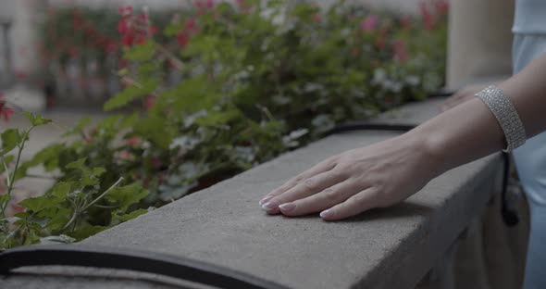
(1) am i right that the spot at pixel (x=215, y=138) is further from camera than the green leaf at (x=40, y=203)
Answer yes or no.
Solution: Yes.
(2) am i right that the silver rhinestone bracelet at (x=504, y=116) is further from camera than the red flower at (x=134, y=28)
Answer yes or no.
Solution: No.
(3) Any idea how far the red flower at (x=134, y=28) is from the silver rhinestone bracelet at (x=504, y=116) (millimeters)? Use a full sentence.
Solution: The silver rhinestone bracelet at (x=504, y=116) lies at a distance from the red flower at (x=134, y=28) of about 661 mm.
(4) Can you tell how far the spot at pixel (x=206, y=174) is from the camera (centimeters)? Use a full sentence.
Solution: The estimated depth of the spot at pixel (x=206, y=174) from the camera is 118.8 cm.
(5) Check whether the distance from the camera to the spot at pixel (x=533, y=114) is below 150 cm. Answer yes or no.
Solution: Yes.
